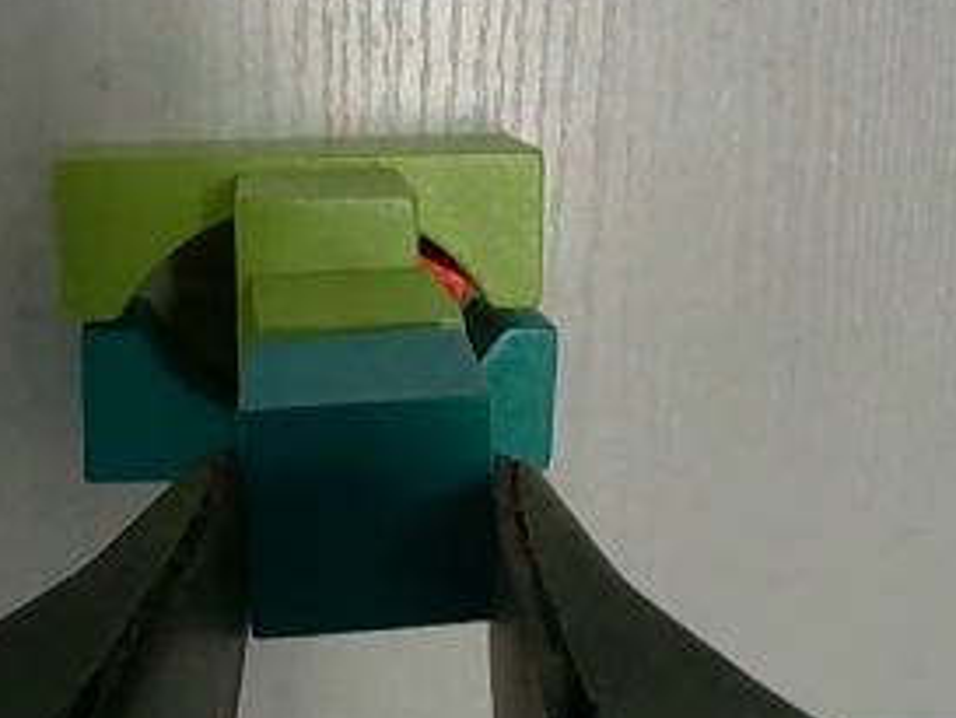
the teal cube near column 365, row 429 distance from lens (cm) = 14
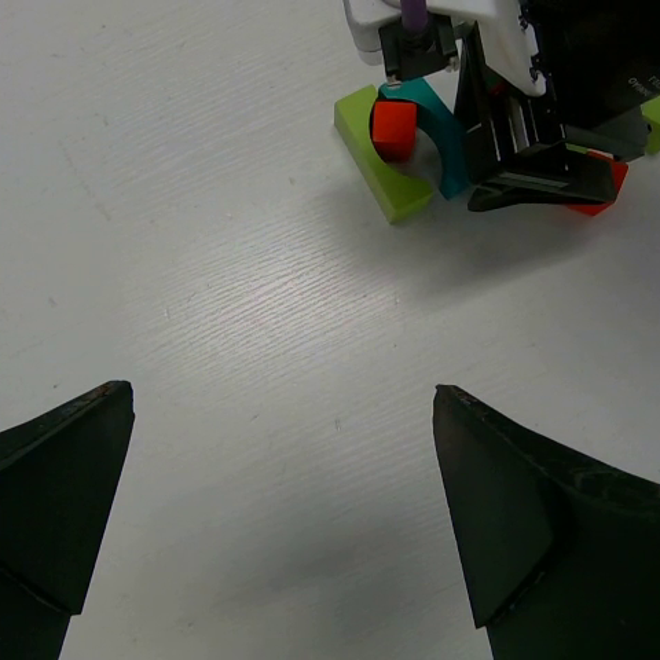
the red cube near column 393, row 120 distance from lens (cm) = 31
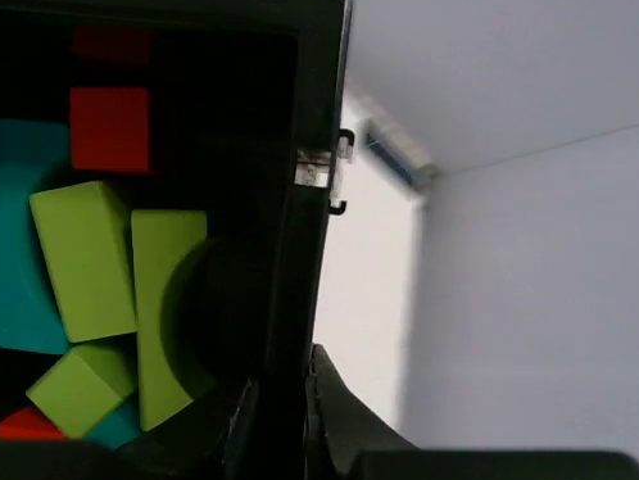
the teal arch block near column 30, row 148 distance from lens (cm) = 15
